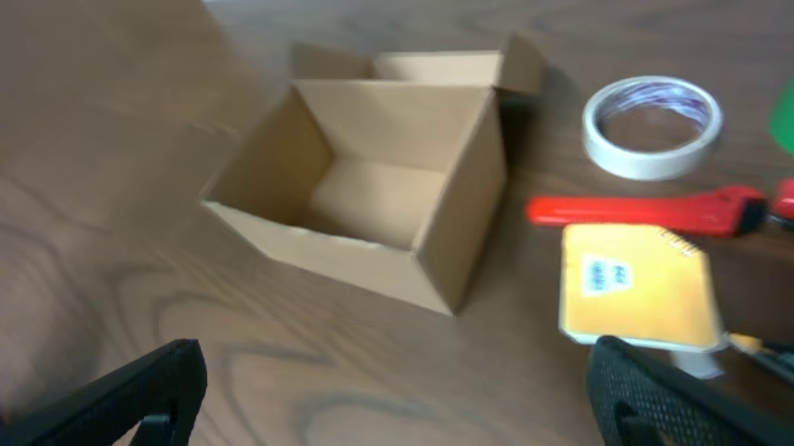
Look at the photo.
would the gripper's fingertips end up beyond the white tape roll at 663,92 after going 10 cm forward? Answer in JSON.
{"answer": false}
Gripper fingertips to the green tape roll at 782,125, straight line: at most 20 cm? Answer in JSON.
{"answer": false}
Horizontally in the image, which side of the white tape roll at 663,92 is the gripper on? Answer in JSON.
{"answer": "left"}
